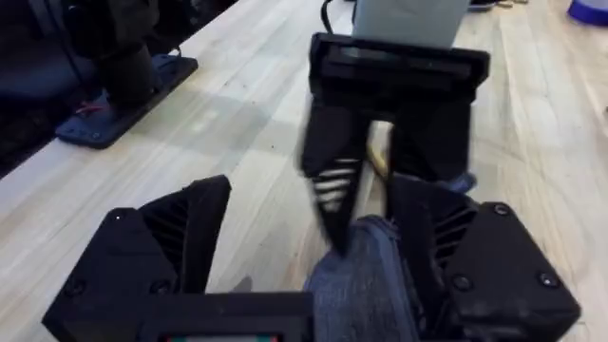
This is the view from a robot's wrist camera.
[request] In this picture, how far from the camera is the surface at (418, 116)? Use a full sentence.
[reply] Relative to the camera, the surface at (418, 116) sits at a depth of 0.19 m.
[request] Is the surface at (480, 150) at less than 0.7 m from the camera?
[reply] Yep
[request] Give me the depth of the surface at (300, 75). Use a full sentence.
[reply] The camera is separated from the surface at (300, 75) by 0.50 m.
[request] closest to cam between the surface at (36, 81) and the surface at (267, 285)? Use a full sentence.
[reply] The nearer to the camera, of the surface at (36, 81) and the surface at (267, 285), is the surface at (267, 285).
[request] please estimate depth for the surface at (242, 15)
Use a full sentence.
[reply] Seen from the camera, the surface at (242, 15) lies at a depth of 0.68 m.
